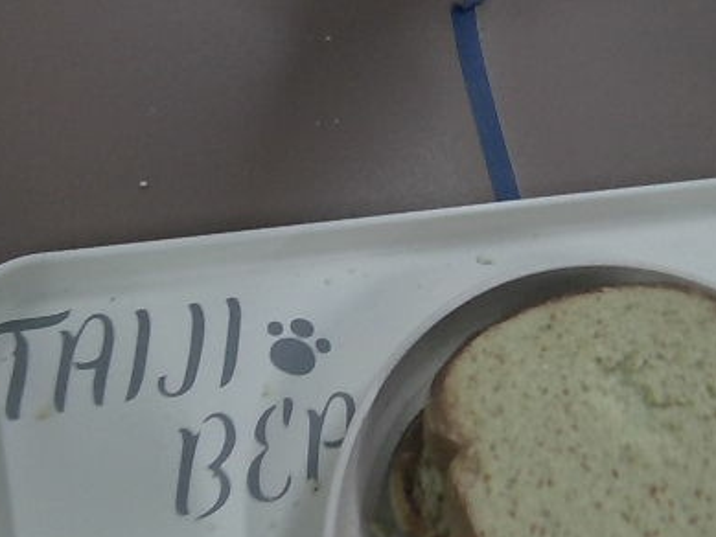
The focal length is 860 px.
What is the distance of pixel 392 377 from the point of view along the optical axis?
269mm

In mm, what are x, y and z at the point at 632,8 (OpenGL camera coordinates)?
(112, 107, -365)

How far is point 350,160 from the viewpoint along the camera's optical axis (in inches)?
11.99

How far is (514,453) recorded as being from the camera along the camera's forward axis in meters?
0.218

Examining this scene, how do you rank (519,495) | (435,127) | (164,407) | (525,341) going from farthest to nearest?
(435,127) > (164,407) > (525,341) > (519,495)

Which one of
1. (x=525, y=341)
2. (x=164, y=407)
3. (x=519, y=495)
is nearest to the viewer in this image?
(x=519, y=495)

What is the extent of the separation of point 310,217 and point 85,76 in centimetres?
9.1

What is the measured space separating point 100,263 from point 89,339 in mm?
24

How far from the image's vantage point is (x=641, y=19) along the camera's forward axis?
0.364 m

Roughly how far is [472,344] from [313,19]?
6.05 inches

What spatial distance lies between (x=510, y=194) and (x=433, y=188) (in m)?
0.029

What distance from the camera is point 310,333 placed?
0.275 m

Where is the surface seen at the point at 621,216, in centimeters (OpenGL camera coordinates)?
(9.5, 1.9, -32.1)

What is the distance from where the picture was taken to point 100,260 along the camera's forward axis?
0.261 m

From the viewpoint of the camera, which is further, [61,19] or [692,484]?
[61,19]

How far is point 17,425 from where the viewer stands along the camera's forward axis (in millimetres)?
242

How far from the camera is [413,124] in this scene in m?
0.317

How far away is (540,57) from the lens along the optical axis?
34.4cm

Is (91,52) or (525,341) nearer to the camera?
(525,341)

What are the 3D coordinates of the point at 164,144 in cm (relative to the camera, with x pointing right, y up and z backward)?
(-6.6, 4.2, -28.8)

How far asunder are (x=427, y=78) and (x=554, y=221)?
0.071m

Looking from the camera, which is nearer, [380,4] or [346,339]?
[346,339]

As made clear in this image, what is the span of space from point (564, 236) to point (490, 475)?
4.92 inches
